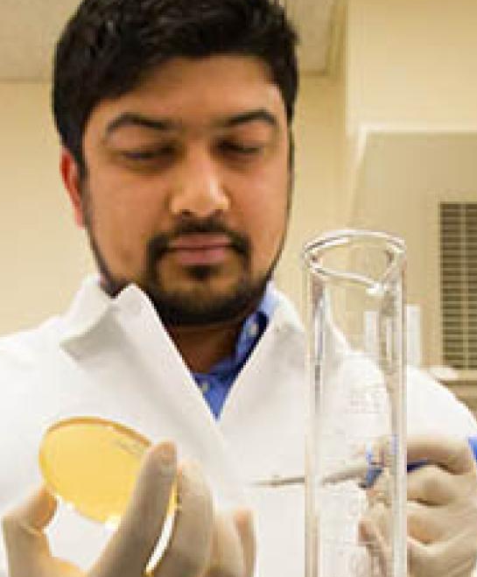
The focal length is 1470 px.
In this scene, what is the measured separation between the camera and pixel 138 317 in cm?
153

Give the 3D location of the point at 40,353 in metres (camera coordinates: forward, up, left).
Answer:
(1.66, -0.07, 0.22)

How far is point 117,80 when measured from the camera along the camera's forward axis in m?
1.56

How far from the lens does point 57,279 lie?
133 inches

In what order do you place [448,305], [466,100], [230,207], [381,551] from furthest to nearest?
[466,100] → [448,305] → [230,207] → [381,551]

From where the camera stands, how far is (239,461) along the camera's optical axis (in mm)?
1495

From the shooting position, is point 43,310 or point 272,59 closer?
point 272,59

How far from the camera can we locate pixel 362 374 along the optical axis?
0.72 metres

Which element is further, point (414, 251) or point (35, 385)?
point (414, 251)

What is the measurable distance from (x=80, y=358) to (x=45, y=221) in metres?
1.84

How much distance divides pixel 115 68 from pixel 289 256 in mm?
1794

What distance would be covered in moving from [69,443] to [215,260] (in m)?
0.70

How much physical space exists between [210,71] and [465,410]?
490 millimetres

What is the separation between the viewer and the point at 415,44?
10.5 feet

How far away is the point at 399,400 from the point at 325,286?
67 millimetres

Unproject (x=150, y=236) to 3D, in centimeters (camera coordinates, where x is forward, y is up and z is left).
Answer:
(152, 5, 9)

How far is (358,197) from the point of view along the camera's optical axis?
2.55m

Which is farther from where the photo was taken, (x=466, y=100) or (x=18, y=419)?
(x=466, y=100)

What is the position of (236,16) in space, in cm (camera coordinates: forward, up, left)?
(159, 29, 0)

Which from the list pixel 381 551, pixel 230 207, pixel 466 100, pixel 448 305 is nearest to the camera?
pixel 381 551

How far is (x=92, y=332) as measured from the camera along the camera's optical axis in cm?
161

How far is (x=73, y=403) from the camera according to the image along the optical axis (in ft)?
5.15

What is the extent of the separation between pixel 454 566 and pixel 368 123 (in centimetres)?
211
